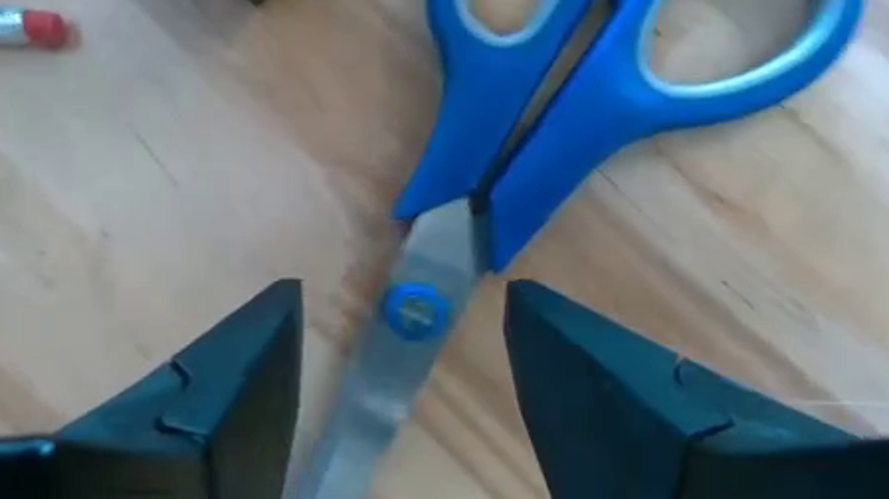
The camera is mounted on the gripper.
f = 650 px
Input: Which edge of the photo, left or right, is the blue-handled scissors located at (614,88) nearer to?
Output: right
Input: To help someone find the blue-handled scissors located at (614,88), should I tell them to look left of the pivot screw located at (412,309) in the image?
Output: no
